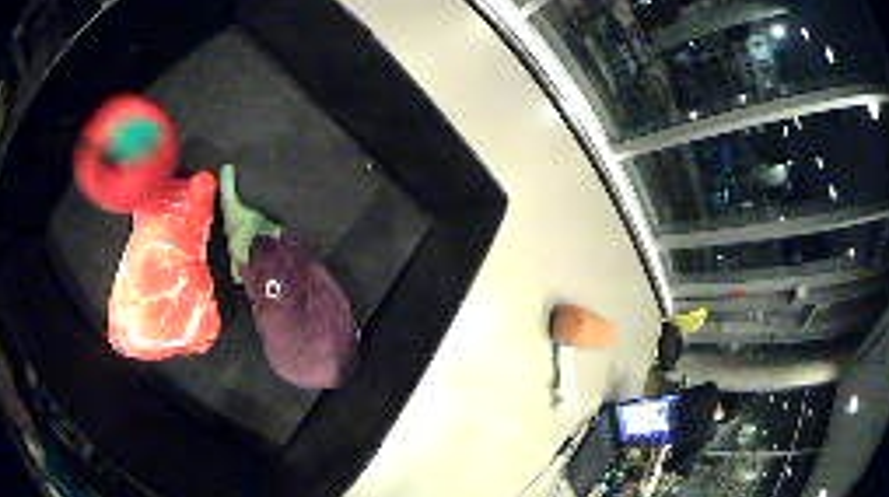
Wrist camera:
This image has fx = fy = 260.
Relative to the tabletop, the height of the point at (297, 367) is 0.077 m.
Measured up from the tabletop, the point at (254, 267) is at 0.063 m.
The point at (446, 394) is 0.000 m above the tabletop.
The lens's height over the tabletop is 0.299 m.
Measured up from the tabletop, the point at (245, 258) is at 0.057 m.
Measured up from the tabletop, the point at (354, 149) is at 0.000 m.
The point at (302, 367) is 0.079 m above the tabletop.
